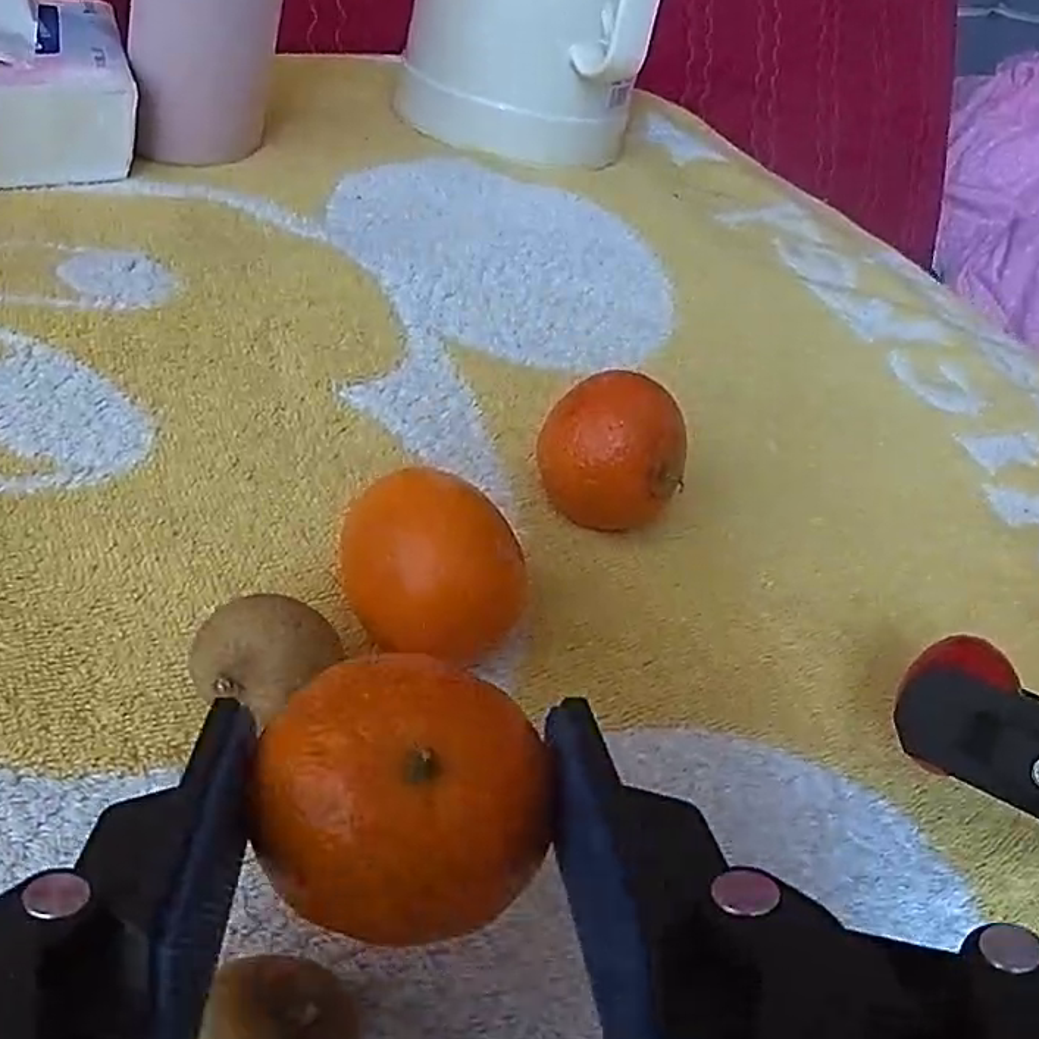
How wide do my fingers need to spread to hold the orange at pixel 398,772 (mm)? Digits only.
35
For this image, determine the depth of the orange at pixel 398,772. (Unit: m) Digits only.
0.099
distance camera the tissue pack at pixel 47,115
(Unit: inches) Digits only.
12.4
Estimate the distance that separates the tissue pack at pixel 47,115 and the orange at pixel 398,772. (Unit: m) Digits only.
0.314
